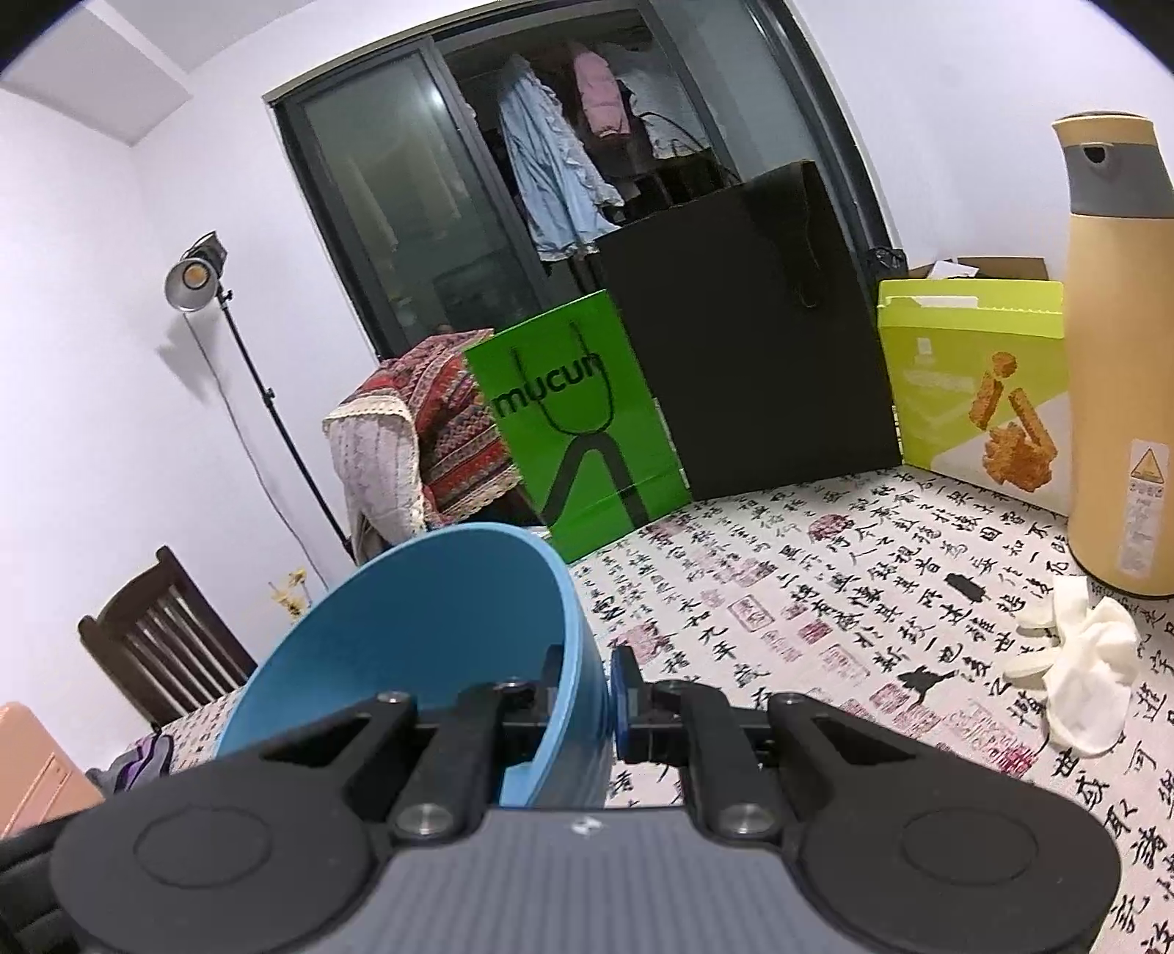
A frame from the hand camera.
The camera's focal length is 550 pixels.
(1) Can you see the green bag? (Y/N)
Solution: Y.
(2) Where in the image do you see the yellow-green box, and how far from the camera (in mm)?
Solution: <976, 390>, 381 mm
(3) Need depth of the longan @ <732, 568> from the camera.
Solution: I can't spot any longan.
